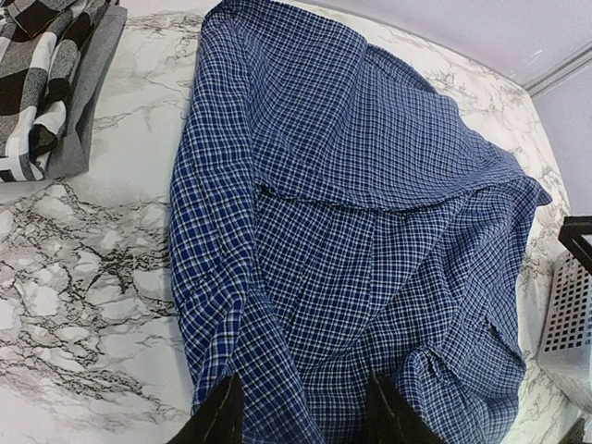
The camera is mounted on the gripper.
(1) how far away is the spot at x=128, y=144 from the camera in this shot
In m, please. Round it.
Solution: approx. 0.21 metres
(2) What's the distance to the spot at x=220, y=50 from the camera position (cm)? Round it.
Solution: approx. 21 centimetres
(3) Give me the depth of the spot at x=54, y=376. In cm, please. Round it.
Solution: approx. 15 centimetres
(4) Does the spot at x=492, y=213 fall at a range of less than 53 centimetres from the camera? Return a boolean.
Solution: true
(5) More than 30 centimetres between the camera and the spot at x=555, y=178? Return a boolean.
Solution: true
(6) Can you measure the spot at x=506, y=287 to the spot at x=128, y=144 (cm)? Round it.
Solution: approx. 42 centimetres
